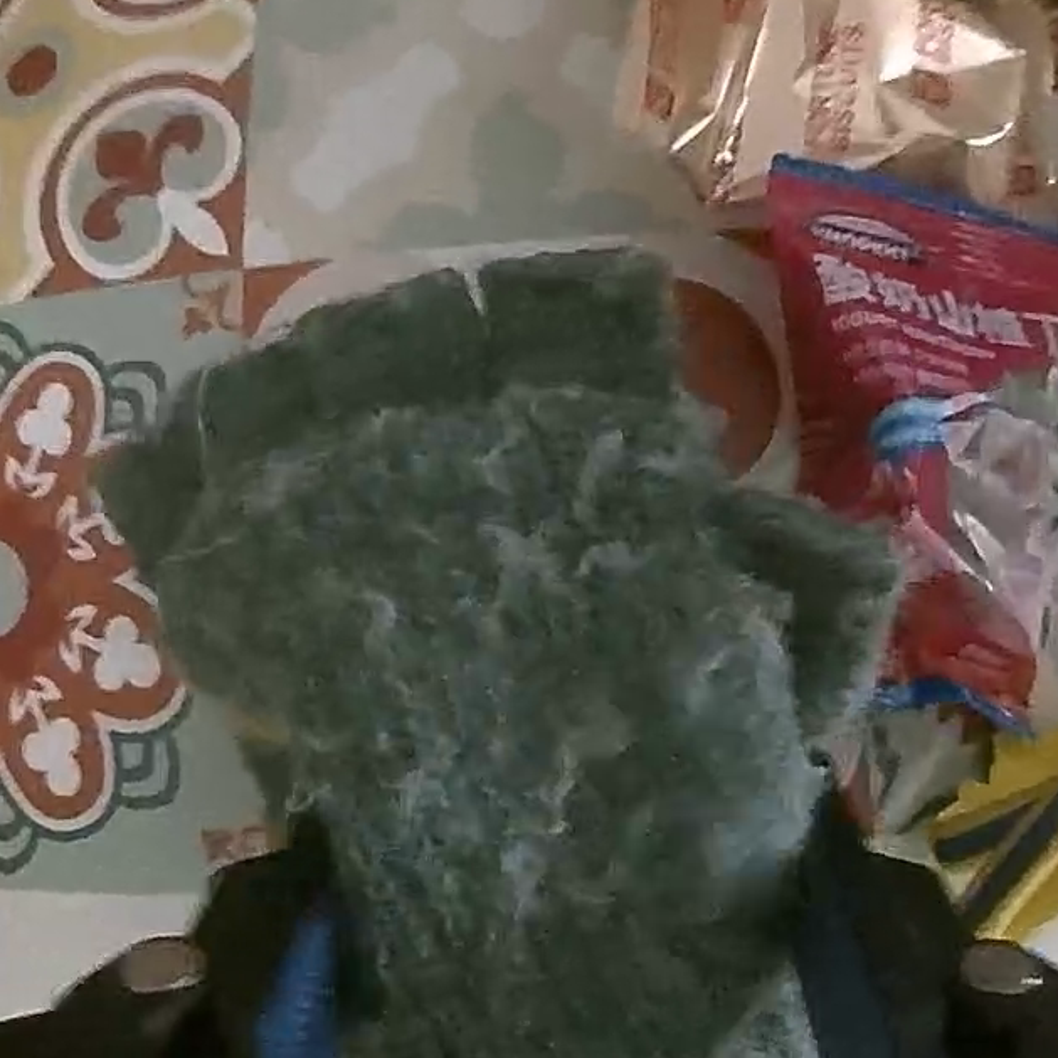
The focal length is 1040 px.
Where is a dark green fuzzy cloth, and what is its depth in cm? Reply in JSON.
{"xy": [481, 594], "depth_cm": 10.7}
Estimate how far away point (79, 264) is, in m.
0.160
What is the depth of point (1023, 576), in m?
0.139
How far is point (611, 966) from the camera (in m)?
0.097
